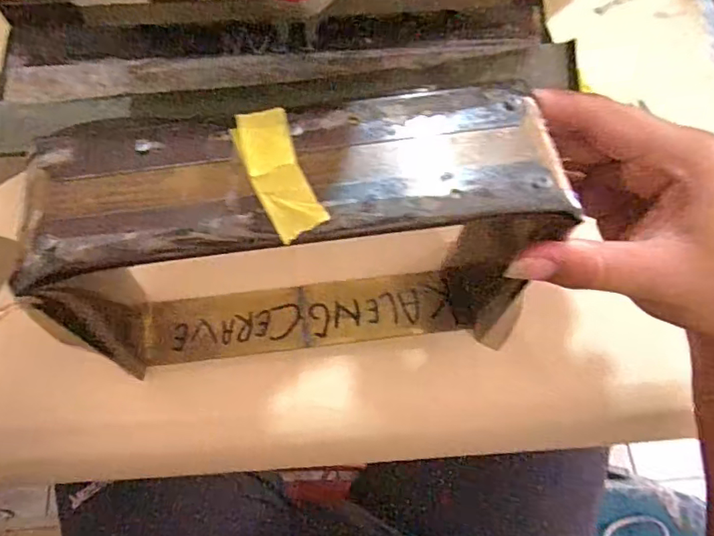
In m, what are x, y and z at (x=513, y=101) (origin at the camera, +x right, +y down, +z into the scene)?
(0.066, -0.071, 0.230)

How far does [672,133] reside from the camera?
0.243 meters

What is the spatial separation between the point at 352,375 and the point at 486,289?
10.9cm

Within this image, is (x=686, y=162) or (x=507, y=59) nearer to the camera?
(x=686, y=162)

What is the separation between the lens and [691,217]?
0.807ft

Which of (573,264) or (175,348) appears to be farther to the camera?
(175,348)

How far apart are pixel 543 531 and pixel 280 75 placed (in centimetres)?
48.3

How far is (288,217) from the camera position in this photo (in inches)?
7.81

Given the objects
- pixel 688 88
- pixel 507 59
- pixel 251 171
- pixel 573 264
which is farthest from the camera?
pixel 688 88

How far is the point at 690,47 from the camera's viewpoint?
47.4 centimetres

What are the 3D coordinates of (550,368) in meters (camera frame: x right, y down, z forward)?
(0.129, 0.068, 0.377)

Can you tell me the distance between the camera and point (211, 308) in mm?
365

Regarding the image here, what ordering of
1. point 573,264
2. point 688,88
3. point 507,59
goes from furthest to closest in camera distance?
point 688,88
point 507,59
point 573,264

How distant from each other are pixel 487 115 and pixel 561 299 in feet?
0.622

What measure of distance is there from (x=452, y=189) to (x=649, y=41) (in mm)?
374

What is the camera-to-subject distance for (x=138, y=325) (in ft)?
1.157

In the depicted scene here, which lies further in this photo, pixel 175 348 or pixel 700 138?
pixel 175 348

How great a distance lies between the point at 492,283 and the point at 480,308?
0.019 m

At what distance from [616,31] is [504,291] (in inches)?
10.87

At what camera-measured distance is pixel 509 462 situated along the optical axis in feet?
1.830

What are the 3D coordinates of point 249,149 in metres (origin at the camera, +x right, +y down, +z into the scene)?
(-0.045, -0.049, 0.211)

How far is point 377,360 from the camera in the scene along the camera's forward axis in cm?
36.3

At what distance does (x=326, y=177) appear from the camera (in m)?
0.209
